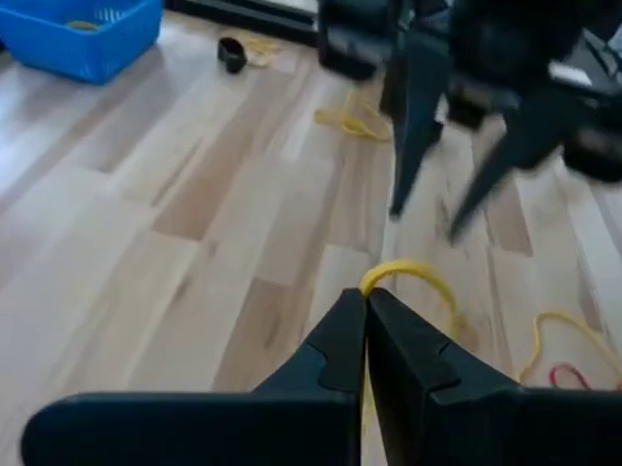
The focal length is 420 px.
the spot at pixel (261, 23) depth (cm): 56.5
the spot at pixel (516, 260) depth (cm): 34.3
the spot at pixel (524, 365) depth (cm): 27.4
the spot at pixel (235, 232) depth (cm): 31.8
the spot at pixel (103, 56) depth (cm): 40.5
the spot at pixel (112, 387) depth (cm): 22.8
